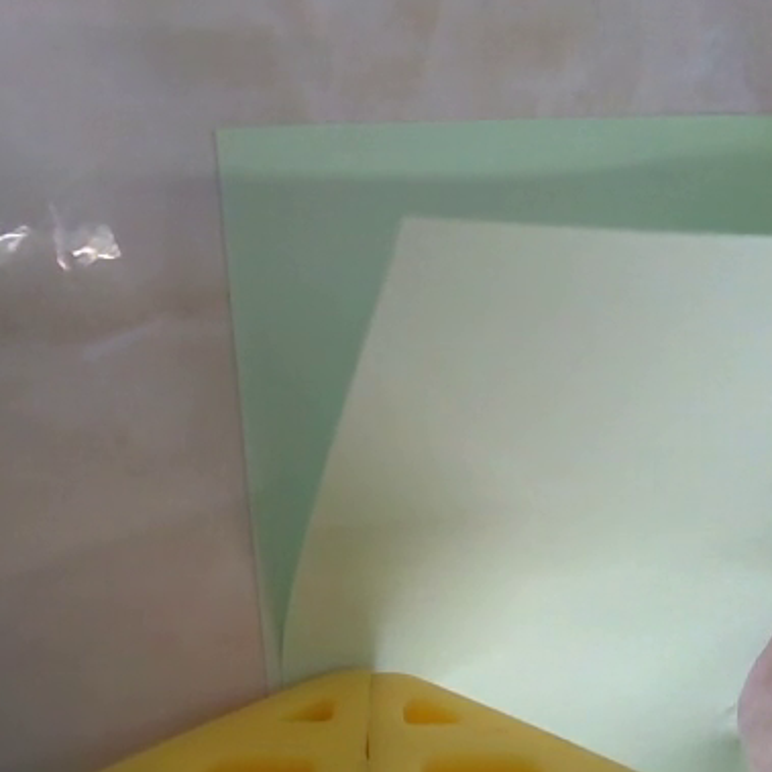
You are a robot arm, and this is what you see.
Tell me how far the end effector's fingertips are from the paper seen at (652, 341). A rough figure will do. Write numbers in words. six centimetres
